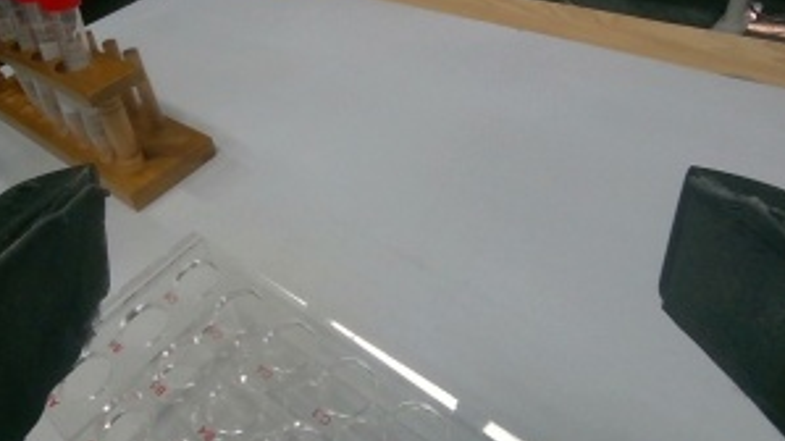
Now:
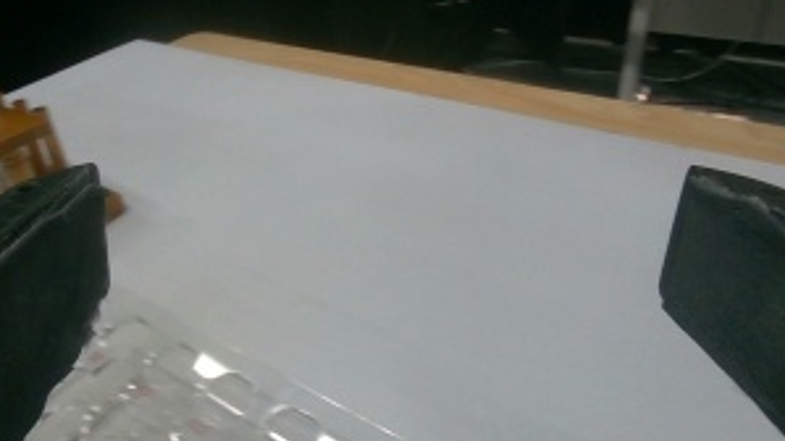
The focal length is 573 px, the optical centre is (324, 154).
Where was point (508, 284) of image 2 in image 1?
[615, 252]
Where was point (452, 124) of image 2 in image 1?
[553, 65]
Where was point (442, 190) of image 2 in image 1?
[542, 141]
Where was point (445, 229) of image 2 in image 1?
[546, 186]
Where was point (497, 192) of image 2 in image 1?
[604, 147]
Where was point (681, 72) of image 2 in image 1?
out of view
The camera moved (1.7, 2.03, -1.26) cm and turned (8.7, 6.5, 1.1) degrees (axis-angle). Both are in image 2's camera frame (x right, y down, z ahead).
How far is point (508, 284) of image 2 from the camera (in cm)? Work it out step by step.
Same point in image 1: (615, 252)
Lens distortion: small
With the camera's turn undone = (615, 252) rotated by (-8.7, -6.5, -1.1) degrees = (549, 332)
Shift in y = 332 - 284 = 48 px
Pixels from centre = 332 - 154 = 178 px
Depth = (focal length * move down - pixels from centre * move ahead) / shift = (573 * 2.03 - 178 * (-1.26)) / 48 = (1163.19 - (-224.28)) / 48 = 1387.47 / 48 = 28.9 cm
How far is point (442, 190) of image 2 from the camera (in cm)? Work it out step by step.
Same point in image 1: (542, 141)
Lens distortion: small
With the camera's turn undone = (542, 141) rotated by (-8.7, -6.5, -1.1) degrees = (472, 224)
Shift in y = 224 - 190 = 34 px
Pixels from centre = 224 - 154 = 70 px
Depth = (focal length * move down - pixels from centre * move ahead) / shift = (573 * 2.03 - 70 * (-1.26)) / 34 = (1163.19 - (-88.2)) / 34 = 1251.39 / 34 = 36.8 cm
